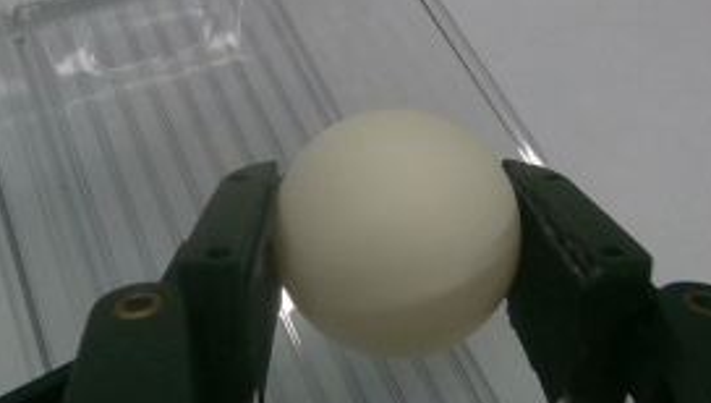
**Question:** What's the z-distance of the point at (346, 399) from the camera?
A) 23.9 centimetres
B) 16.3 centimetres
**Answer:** B

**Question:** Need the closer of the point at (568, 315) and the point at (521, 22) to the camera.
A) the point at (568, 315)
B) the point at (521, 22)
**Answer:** A

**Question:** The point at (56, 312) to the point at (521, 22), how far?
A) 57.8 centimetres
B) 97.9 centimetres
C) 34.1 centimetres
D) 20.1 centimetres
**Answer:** D

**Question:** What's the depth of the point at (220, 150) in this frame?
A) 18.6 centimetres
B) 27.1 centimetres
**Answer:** A

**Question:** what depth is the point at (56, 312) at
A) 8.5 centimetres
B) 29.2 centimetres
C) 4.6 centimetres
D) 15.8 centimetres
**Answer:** D

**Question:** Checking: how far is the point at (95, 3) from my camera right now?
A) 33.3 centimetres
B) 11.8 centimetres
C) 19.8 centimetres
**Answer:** C

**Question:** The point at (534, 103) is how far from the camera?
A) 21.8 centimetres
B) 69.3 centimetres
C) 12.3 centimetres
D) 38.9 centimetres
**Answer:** A

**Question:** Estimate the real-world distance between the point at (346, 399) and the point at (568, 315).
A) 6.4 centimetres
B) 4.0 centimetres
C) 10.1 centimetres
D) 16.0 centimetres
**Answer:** C

